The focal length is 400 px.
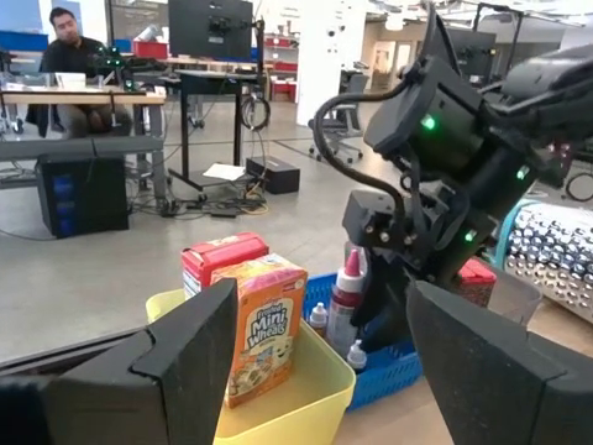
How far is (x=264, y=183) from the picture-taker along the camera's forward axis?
135.77 inches

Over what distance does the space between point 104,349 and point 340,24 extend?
538.5 cm

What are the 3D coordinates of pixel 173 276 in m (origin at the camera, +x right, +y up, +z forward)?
(-0.658, -0.288, 2.123)

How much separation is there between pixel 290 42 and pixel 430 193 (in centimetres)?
559.1

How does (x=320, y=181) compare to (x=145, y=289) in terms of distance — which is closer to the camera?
(x=145, y=289)

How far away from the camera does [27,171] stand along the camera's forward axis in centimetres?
259.0

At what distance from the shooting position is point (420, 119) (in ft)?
0.898

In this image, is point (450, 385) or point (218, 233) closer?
point (450, 385)

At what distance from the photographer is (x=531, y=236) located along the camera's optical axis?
567 mm

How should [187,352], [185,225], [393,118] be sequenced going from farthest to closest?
[185,225]
[393,118]
[187,352]

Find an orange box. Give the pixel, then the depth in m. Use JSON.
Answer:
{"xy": [266, 324], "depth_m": 0.337}

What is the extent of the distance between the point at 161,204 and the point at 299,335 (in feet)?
9.007

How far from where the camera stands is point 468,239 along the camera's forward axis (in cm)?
31.3

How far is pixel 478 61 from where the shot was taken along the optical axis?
3.686 meters

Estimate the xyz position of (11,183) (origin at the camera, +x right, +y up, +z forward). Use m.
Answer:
(-1.801, 0.246, 2.470)

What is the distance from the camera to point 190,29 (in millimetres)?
2754

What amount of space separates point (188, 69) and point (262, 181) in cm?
103.9

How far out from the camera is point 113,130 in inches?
103.19
